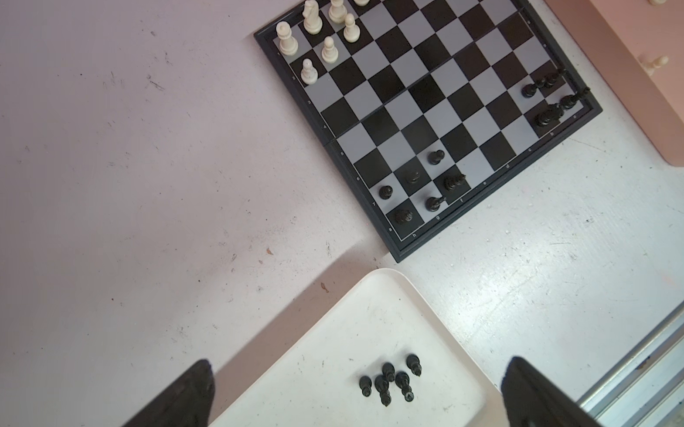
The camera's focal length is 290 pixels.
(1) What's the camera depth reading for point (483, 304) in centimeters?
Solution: 28.7 cm
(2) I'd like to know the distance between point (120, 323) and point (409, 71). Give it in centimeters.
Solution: 36.3 cm
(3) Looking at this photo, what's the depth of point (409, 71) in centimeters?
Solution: 28.3 cm
